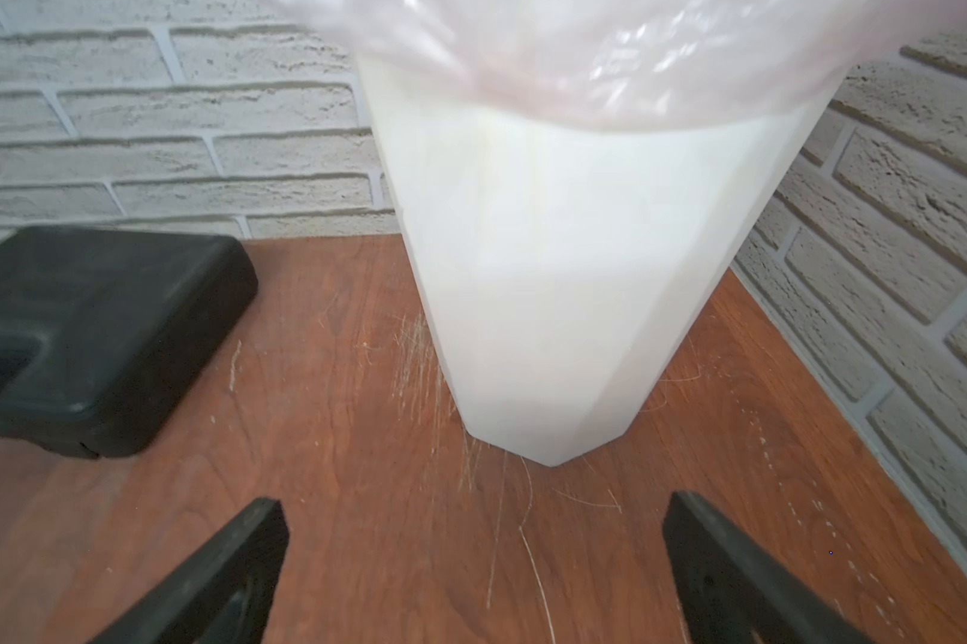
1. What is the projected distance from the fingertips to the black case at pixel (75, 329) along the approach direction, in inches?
7.6 in
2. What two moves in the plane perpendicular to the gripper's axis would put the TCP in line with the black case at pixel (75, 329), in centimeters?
Left by 30.6 cm / down by 7.2 cm
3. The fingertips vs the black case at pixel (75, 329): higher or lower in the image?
Lower
